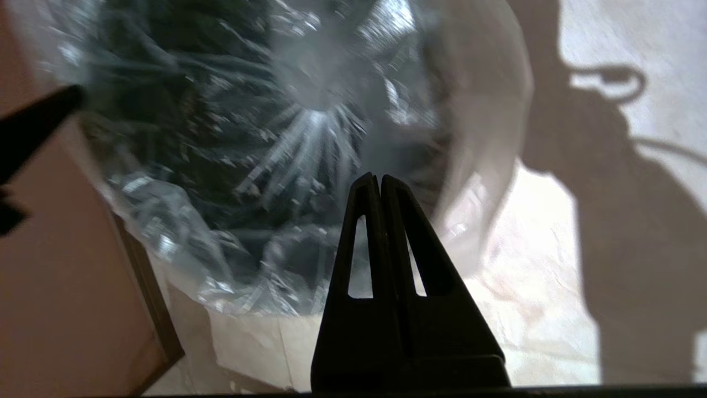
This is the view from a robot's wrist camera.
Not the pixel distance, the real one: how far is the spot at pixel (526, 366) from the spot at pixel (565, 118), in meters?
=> About 0.338 meters
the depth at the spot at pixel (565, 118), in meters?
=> About 0.370 meters
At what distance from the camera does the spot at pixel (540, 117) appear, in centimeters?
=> About 38.0 centimeters
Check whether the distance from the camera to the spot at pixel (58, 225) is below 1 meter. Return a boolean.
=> True
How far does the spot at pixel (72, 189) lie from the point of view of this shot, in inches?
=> About 24.7 inches
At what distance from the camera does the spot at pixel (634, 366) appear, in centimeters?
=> About 42.9 centimeters
